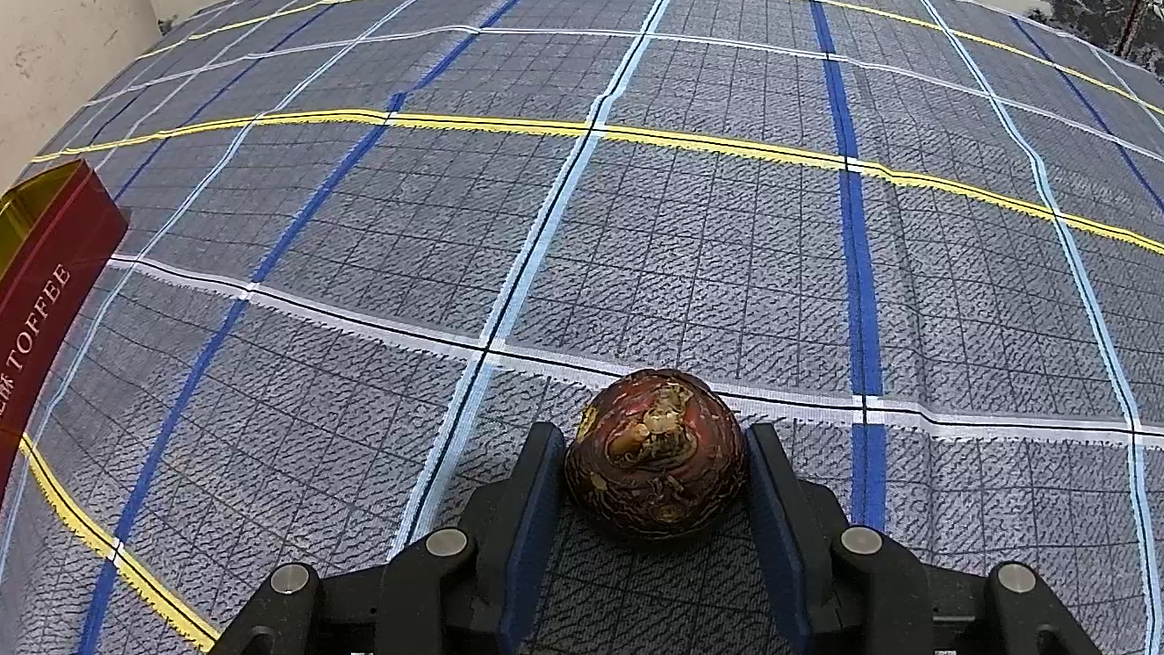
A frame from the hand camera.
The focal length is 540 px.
[INFO] the plaid tablecloth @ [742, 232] to the dark brown wrinkled fruit @ [654, 465] dist: 3.8in.
[INFO] lens-to-plaid tablecloth distance: 6.8in.
[INFO] the dark brown wrinkled fruit physical width: 1.4in.
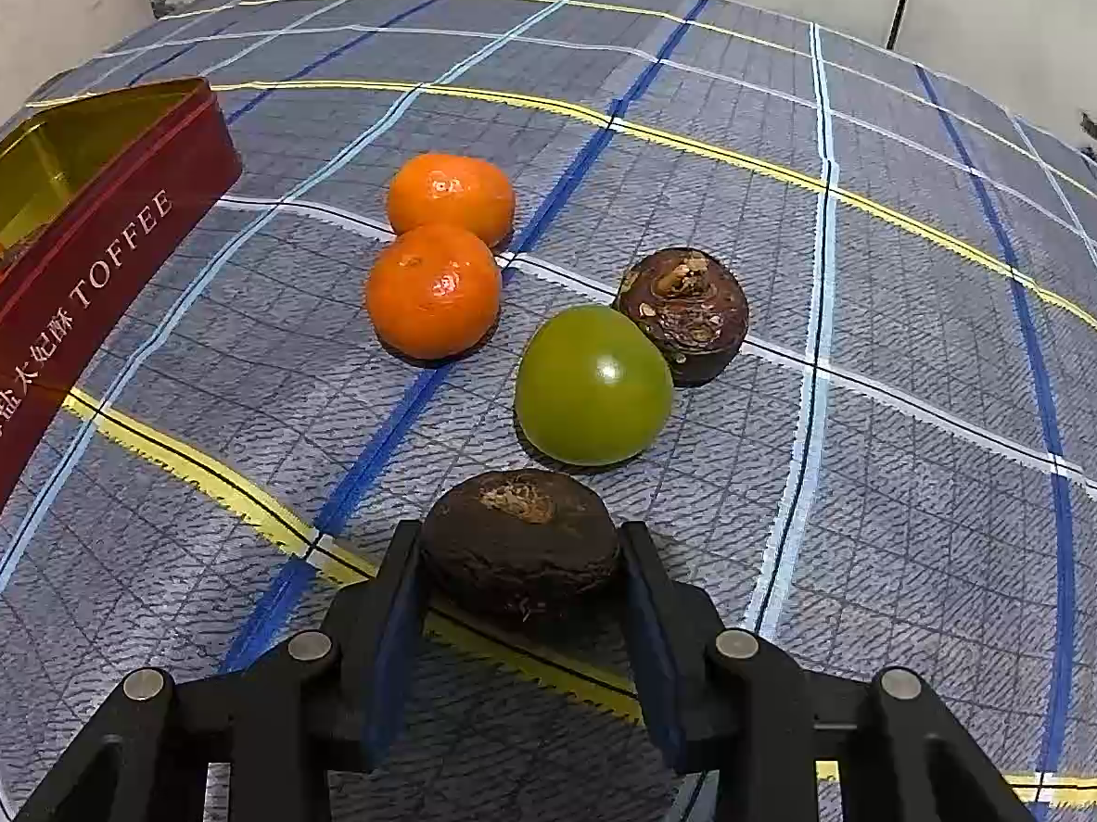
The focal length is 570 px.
[INFO] the green fruit @ [593, 385] to the dark brown fruit @ [521, 541] dist: 1.5in.
[INFO] lens-to-red tin marked TOFFEE distance: 5.8in.
[INFO] the dark brown fruit @ [521, 541] physical width: 1.4in.
